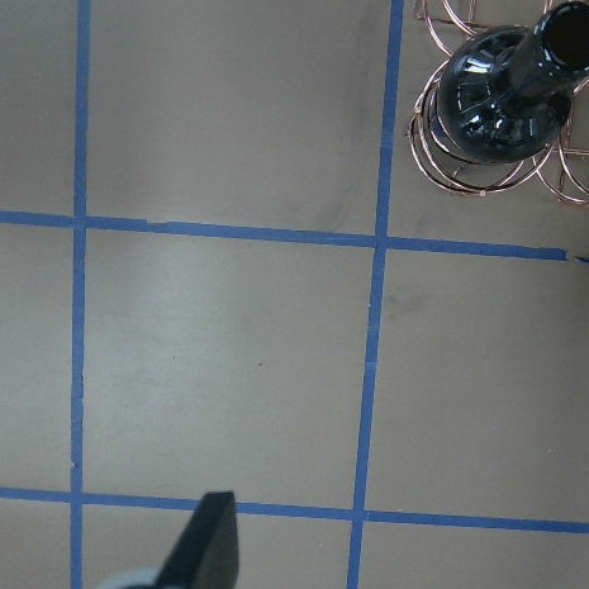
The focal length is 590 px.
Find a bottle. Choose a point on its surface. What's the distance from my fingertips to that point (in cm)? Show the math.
Where the fingertips would meet: pixel (412, 501), depth ≈ 16.0 cm
Bottle: pixel (507, 85), depth ≈ 27.2 cm
Ahead = object depth − fingertip depth = 27.2 − 16.0 = 11.2 cm
Right of the fingertips ≈ 5.2 cm
Down from the fingertips ≈ -15.1 cm
Straight-line distance = √(ahead² + right² + down²) = √(11.2² + 5.2² + (-15.1)²) = 19.5 cm
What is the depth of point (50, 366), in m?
0.490
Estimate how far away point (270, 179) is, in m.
0.471
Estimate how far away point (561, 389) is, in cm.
49.8
